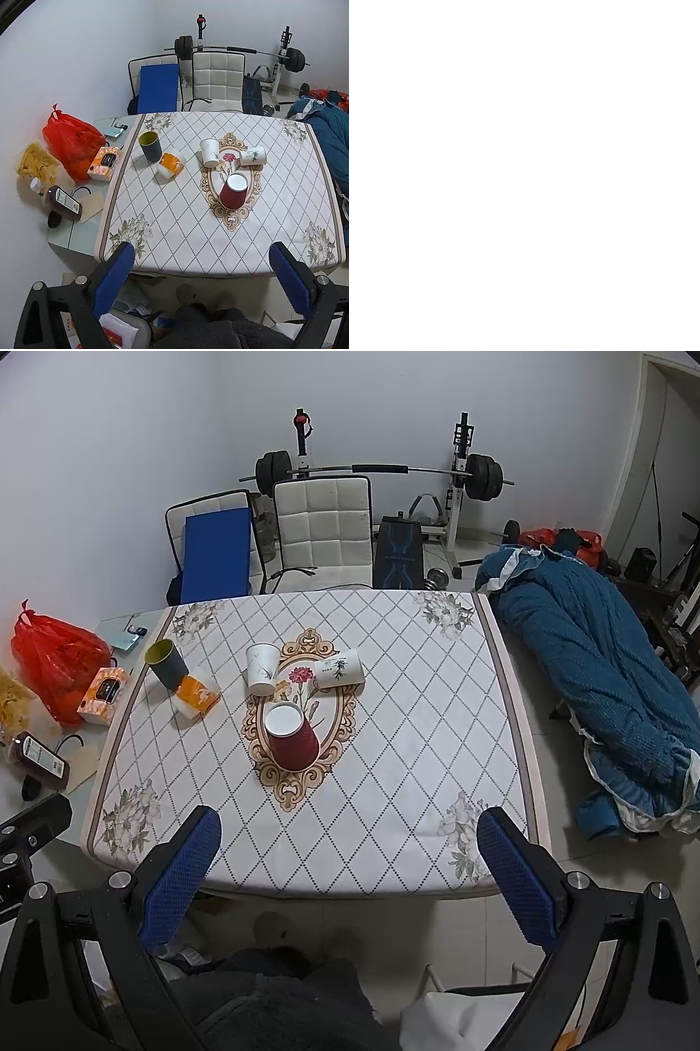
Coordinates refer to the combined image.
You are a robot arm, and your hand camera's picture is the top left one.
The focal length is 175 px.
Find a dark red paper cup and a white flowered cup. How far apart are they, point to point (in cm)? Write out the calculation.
Dark red paper cup: pixel (234, 191), depth ≈ 48.3 cm
White flowered cup: pixel (210, 152), depth ≈ 60.4 cm
Offset in the image plane ≈ 15.1 cm
Depth offset = 60.4 − 48.3 = 12.1 cm
Total distance = √(offset in the image plane² + depth offset²) = √(15.1² + 12.1²) = 19.3 cm
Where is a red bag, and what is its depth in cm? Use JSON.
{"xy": [71, 142], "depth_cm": 54.1}
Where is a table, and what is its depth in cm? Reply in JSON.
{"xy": [285, 199], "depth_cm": 57.7}
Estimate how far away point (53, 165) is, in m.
0.481
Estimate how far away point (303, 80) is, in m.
1.995
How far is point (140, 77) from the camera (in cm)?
110.8
